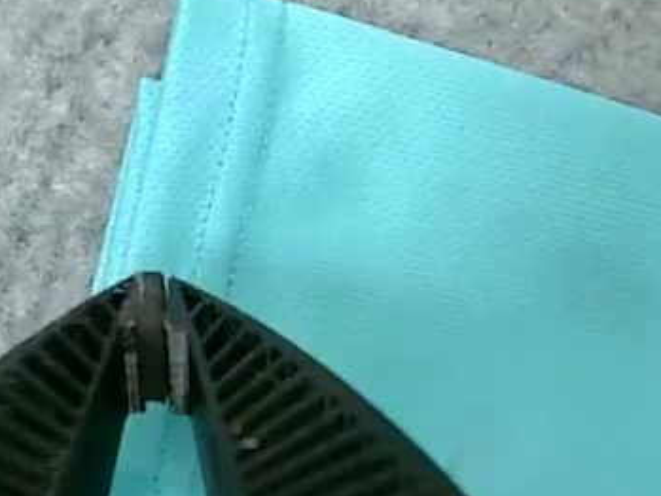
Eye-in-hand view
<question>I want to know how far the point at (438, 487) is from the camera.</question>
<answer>91 millimeters</answer>
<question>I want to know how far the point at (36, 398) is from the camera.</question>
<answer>99 millimeters</answer>
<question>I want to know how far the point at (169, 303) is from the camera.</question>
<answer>123 millimeters</answer>
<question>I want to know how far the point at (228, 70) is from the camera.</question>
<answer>138 millimeters</answer>
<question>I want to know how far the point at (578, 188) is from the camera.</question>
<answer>153 millimeters</answer>
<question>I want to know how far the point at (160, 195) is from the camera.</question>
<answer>134 millimeters</answer>
